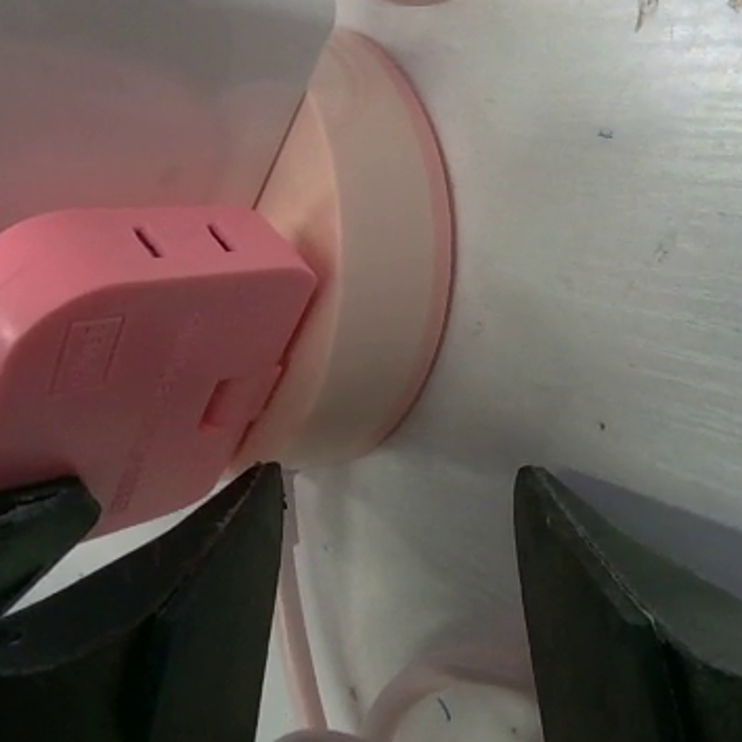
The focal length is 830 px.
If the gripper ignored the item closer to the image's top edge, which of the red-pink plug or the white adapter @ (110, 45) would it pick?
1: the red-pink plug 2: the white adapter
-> 1
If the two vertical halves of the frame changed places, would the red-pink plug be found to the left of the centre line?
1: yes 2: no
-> 2
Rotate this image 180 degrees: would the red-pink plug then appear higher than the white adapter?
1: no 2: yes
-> 2
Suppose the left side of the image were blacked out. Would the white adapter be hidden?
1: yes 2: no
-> 1
